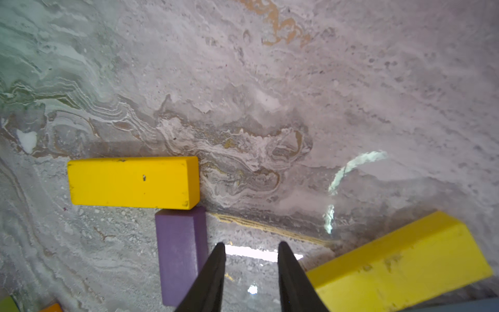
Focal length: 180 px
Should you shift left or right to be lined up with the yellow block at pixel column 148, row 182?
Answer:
It's left for the yellow block at pixel column 148, row 182.
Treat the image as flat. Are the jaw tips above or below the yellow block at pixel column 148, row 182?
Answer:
The jaw tips appear below the yellow block at pixel column 148, row 182 in the image.
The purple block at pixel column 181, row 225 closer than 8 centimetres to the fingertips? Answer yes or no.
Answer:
yes
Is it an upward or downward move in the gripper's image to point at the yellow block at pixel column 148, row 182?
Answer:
Up, in its own frame.
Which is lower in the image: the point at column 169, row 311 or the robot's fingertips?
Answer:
The point at column 169, row 311 is lower in the image.
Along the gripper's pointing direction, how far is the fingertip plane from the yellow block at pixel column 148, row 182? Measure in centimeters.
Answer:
About 2.8 centimetres, forward only.
